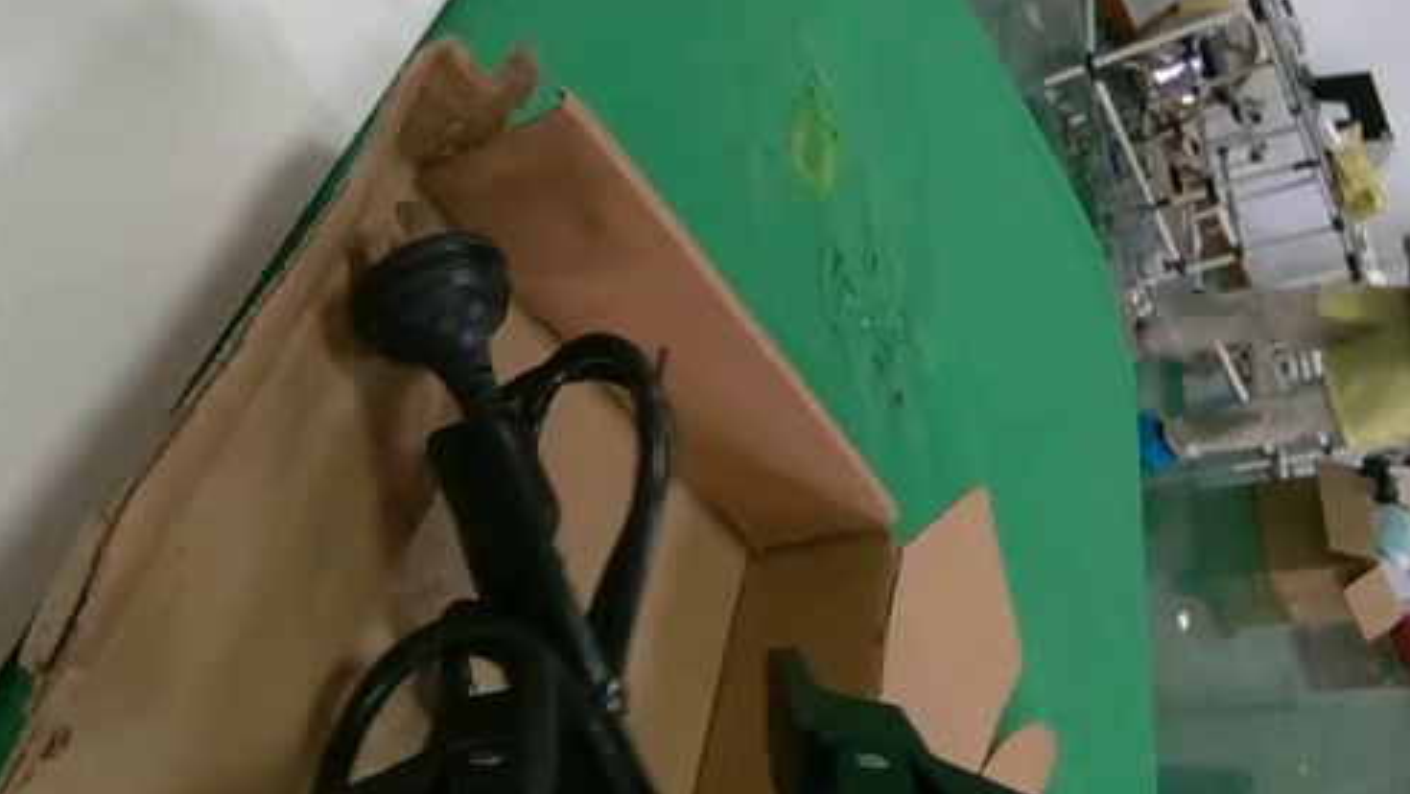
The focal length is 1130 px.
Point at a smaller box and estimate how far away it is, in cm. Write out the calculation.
Position in the image: (1322, 556)
Endpoints: (1307, 480), (1341, 622)
Apparent size = √((1341 - 1307)² + (622 - 480)²) = 146 px
Physical size ≈ 57.4 cm
Depth = focal length × physical size / apparent size = 1130 × 57.4 / 146 = 444.3 cm
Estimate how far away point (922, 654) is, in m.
0.35
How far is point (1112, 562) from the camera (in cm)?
65.6
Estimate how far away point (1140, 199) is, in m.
4.26
